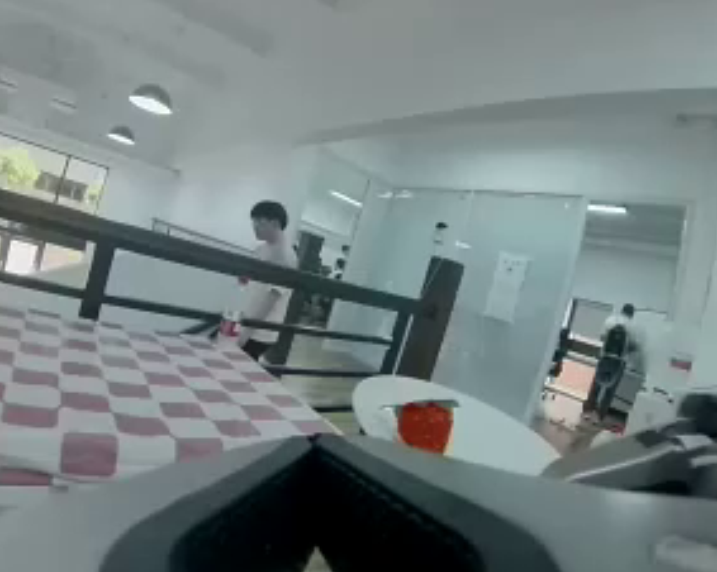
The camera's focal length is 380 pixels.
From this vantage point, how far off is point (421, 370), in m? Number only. 2.32
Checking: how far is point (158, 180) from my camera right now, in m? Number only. 5.83
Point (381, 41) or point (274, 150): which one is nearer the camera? point (381, 41)
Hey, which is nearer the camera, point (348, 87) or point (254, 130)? point (348, 87)
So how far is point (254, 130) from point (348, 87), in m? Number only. 1.58
